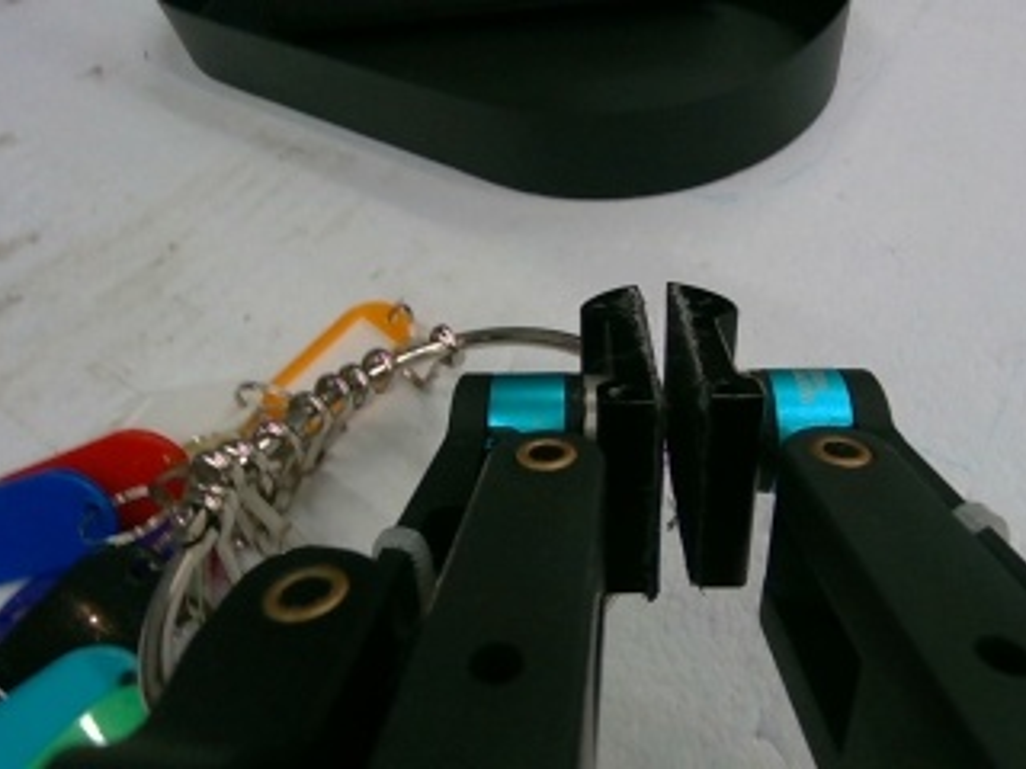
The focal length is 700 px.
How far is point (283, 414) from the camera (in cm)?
16.2
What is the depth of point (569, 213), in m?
0.210
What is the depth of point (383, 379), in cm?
17.2
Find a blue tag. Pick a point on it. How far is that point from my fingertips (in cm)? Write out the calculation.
Where the fingertips would meet: at (651, 424), depth ≈ 11.2 cm
Blue tag: at (8, 533), depth ≈ 14.5 cm
Forward = object depth - fingertip depth = 14.5 - 11.2 = 3.3 cm
Right of the fingertips ≈ -13.2 cm
Down from the fingertips ≈ 2.5 cm
Total distance = √(forward² + right² + down²) = √(3.3² + (-13.2)² + 2.5²) = 13.8 cm
